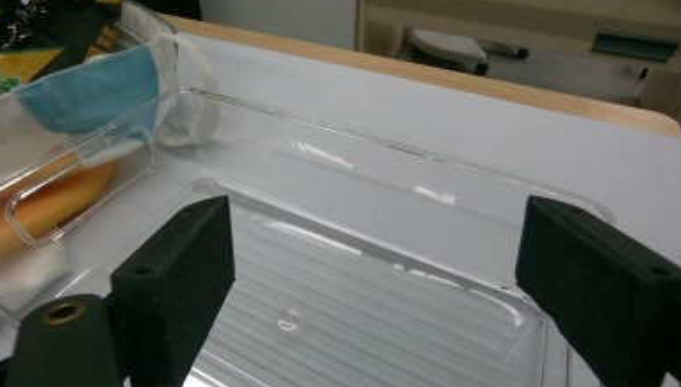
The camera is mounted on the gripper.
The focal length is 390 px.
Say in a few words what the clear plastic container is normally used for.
Holding or organising small items
Work out how far the spot at x=598, y=31 is from the ribbed tray floor located at x=366, y=307. I need it in millimetres. Format: JSON
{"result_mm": 1382}
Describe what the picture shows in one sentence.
Two dark gripper fingers are spread apart over an empty clear plastic container on a white table with a wooden edge, with a few colourful items to the left.
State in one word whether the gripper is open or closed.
Open
Distance of the spot at x=123, y=327 from the lens in millimetres? Format: JSON
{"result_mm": 64}
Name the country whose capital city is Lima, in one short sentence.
Lima is the capital of Peru.
How much distance separates the camera from the spot at x=639, y=138 in millimetres? Format: JSON
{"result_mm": 364}
